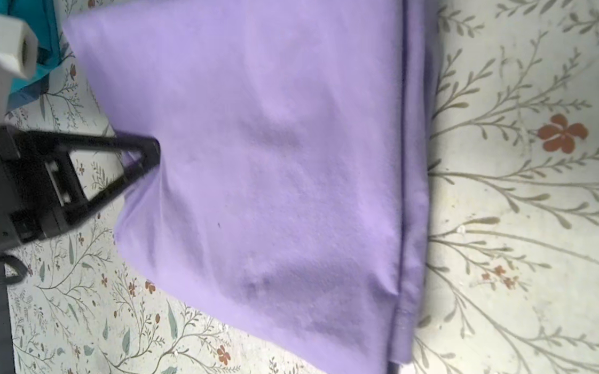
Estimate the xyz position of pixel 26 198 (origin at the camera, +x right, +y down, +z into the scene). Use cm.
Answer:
(-16.3, 0.7, 23.0)

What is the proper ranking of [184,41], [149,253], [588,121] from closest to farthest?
[588,121], [184,41], [149,253]

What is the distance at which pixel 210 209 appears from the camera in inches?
9.85

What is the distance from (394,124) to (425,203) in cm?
3.6

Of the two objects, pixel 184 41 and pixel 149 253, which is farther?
pixel 149 253

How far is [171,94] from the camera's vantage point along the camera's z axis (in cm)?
26.4

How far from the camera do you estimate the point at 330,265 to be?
7.41 inches

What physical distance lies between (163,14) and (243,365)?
9.13 inches

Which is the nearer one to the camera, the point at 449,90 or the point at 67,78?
the point at 449,90

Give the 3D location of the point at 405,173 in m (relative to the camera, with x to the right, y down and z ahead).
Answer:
(0.049, -0.006, 0.161)

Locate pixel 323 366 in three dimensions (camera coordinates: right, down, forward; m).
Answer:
(0.013, 0.092, 0.193)

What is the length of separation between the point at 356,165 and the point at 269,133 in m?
0.06

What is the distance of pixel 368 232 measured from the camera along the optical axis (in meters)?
0.17

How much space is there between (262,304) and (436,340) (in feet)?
0.34

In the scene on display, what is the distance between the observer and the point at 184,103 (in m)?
0.26

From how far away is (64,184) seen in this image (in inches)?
9.80

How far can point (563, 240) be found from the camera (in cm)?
13.2

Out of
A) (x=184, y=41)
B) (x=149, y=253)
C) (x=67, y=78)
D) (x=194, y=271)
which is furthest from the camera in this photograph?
(x=67, y=78)

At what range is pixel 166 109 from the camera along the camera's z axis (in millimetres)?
270

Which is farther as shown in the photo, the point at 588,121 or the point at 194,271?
the point at 194,271

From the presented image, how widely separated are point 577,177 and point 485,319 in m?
0.07

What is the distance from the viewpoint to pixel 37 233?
0.782 feet

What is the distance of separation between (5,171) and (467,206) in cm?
25.1
